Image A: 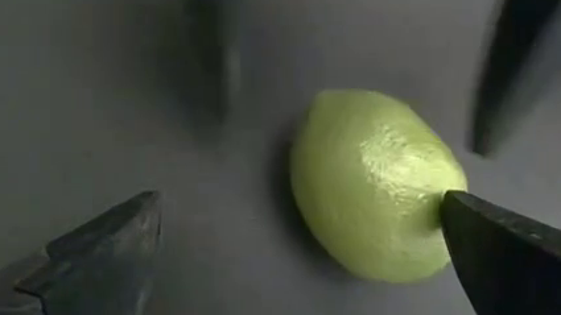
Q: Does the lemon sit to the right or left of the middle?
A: Right
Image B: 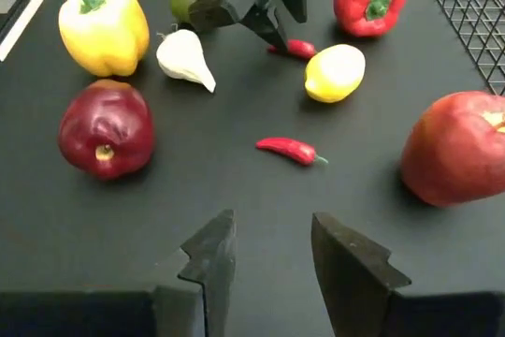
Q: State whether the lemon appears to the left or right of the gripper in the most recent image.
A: Right
